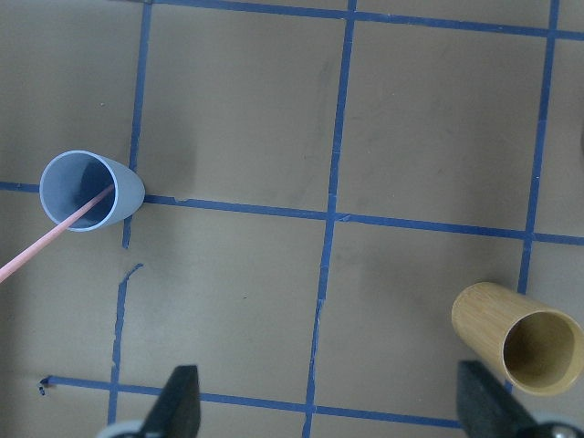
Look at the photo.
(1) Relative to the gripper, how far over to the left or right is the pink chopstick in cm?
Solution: 25 left
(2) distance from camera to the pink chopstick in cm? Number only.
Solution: 37
